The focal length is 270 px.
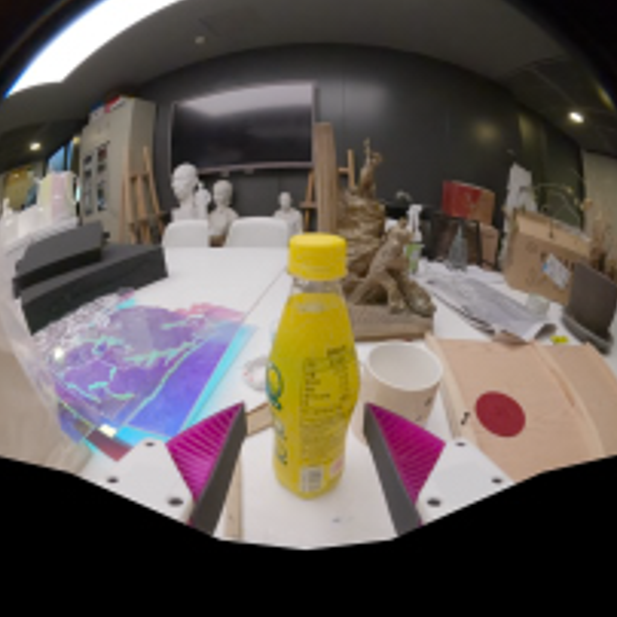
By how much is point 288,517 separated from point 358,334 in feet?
1.031

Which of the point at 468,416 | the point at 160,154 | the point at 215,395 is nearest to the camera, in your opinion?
the point at 468,416

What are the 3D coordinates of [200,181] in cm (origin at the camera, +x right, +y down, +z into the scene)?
(-102.7, -120.5, 218.4)

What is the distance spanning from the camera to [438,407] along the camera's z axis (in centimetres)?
30.9

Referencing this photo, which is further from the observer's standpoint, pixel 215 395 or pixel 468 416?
pixel 215 395

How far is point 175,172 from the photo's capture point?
2020 millimetres

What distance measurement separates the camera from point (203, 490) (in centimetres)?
7.2

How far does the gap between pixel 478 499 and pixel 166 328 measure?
473mm

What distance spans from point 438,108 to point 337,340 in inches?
109.83

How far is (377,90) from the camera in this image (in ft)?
5.816

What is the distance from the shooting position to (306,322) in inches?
5.51

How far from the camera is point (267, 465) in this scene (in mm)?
240

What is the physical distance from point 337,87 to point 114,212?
2530 millimetres

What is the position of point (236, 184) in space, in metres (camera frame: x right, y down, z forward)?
(-0.684, -1.183, 2.299)

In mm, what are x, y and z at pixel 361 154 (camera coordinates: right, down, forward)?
(480, -1376, 2068)

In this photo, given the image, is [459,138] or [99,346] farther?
[459,138]

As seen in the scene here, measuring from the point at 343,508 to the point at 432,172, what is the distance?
258.8 cm

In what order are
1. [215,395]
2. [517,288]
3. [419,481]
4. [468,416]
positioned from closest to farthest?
[419,481] < [468,416] < [215,395] < [517,288]

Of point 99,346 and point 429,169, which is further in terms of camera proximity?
point 429,169

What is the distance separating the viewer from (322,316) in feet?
0.457

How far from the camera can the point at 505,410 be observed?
0.277 m

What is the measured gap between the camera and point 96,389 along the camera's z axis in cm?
25.5

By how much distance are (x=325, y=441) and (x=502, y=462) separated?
238 millimetres
